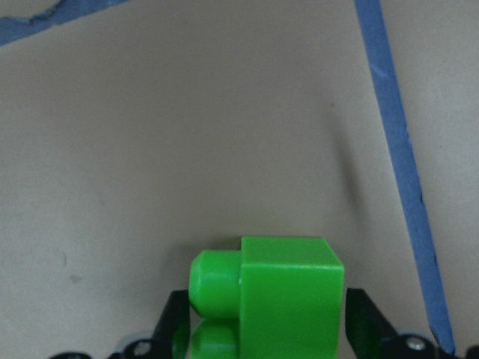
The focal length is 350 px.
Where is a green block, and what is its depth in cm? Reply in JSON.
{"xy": [278, 286], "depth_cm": 12.8}
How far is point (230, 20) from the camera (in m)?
0.14
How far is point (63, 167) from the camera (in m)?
0.15
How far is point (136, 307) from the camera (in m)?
0.17
